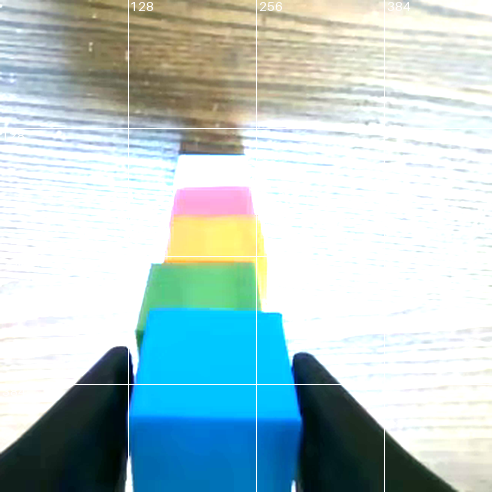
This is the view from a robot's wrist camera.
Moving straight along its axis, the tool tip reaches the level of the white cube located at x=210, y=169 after 9.0 centimeters.
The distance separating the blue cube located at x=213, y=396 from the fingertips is 1.8 centimeters.
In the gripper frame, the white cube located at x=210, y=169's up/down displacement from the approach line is 0.8 centimeters up.
